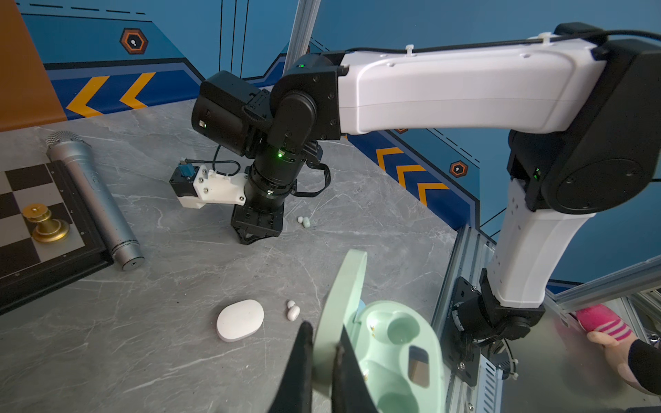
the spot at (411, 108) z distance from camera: 20.0 cm.
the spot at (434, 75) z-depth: 18.2 cm.
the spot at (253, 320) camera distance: 30.7 cm.
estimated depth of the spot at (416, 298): 45.8 cm.
